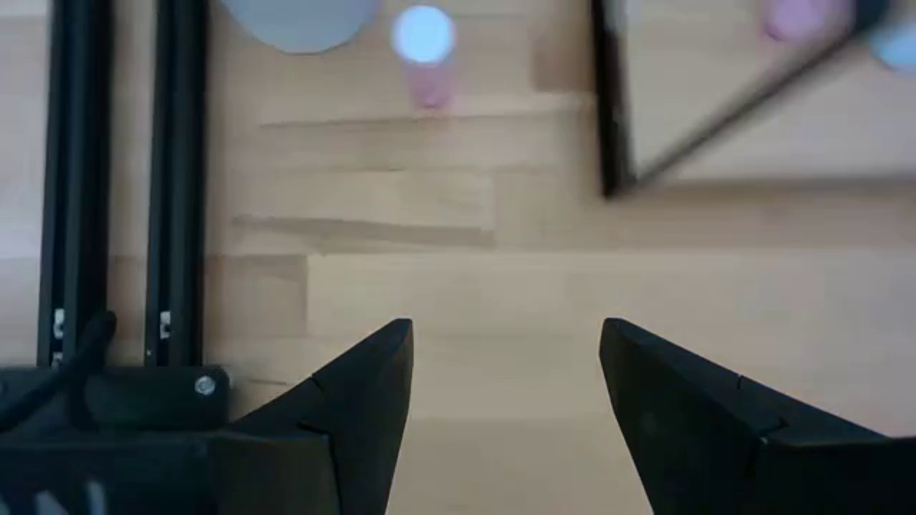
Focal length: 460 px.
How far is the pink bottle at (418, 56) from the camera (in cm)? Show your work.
True size ≈ 2.3 cm
Edges: (400, 56), (450, 56)
Apparent size = 450 − 400 = 50 px
Distance from the camera = focal length × true size ÷ apparent size = 460 × 2.3 ÷ 50 = 21.2 cm
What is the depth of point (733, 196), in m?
0.272
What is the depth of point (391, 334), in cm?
9.4
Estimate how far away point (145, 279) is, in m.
0.264
